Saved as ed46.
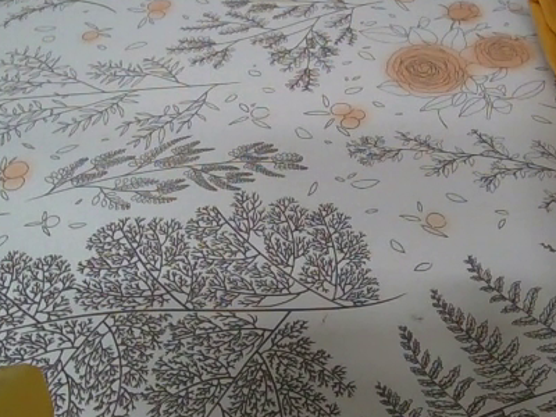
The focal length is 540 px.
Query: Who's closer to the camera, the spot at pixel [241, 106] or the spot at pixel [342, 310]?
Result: The spot at pixel [342, 310]
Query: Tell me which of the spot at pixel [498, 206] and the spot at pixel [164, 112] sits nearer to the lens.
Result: The spot at pixel [498, 206]
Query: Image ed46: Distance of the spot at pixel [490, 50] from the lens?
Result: 26.4 centimetres
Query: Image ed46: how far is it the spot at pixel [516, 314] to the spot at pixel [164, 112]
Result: 17.1 centimetres
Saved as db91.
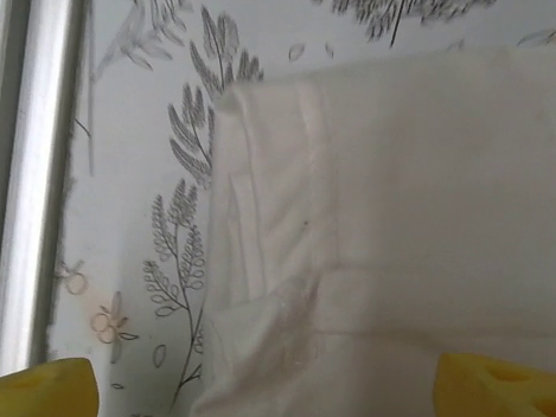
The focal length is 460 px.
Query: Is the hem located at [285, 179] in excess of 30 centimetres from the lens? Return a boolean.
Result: False
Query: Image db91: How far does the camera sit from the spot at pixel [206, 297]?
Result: 12.9 centimetres
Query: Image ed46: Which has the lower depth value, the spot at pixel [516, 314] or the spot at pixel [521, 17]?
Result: The spot at pixel [516, 314]
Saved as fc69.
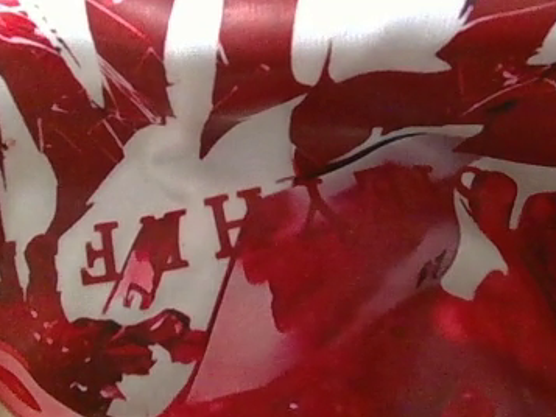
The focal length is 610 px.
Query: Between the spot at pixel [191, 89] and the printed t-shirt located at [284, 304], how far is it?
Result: 3.2 centimetres
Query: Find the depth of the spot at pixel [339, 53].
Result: 7.2 centimetres
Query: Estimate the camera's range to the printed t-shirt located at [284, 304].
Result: 8.4 centimetres
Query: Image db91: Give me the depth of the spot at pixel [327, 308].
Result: 13.0 centimetres
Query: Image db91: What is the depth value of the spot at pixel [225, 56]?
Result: 12.9 centimetres
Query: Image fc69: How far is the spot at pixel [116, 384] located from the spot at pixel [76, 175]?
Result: 3.1 centimetres
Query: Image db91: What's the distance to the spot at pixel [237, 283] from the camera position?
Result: 13.0 centimetres
